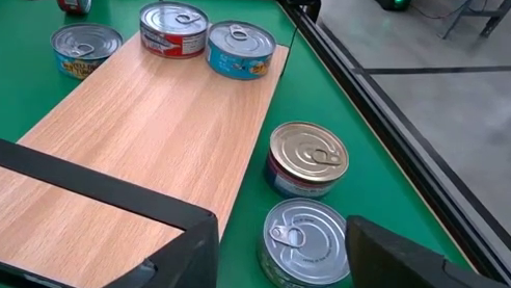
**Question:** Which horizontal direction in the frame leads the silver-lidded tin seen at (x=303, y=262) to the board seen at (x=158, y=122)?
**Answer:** left

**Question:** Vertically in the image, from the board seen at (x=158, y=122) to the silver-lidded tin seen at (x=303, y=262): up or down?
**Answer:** down

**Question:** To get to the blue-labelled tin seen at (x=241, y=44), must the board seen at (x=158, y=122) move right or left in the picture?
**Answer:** right

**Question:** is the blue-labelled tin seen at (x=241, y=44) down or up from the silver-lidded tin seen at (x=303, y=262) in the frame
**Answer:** up

